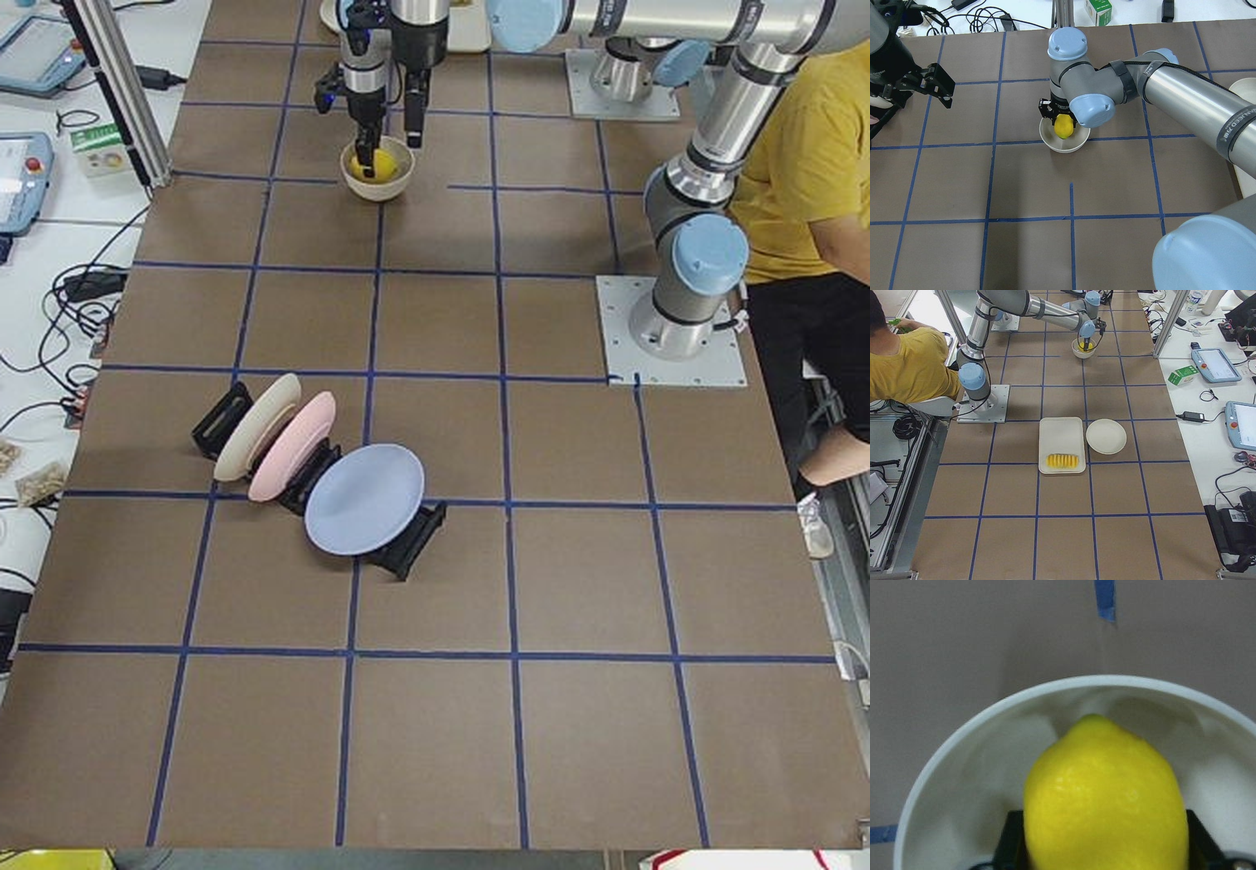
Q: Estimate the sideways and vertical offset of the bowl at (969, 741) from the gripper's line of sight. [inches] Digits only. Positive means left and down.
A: [2.2, -1.3]
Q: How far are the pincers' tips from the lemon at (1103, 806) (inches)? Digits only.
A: 1.5
